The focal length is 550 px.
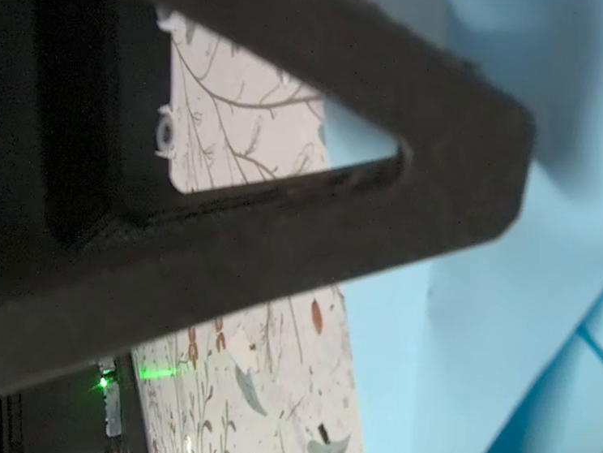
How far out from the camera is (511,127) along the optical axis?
0.195 feet

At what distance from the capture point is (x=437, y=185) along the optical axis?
2.42 inches

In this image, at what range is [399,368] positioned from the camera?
0.342 ft

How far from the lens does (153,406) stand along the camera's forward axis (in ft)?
1.16

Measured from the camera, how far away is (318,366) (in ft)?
0.46

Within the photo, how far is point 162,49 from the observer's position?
9.9 centimetres

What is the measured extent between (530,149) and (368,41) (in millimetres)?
22

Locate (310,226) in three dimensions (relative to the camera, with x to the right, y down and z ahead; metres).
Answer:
(0.002, 0.000, 0.063)

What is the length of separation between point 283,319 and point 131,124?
0.270 ft

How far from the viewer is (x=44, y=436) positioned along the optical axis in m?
0.40

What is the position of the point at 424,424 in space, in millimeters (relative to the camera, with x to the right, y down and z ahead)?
(22, 33, 93)

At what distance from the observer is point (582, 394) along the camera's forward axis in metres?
0.06

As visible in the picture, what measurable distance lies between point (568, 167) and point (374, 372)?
6.3cm

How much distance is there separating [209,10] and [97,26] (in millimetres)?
38

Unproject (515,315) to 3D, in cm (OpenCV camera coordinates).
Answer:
(3.1, 1.2, 7.3)

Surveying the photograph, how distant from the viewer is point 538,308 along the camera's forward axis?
0.07 metres

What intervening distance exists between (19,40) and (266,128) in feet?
0.35

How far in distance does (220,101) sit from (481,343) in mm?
159
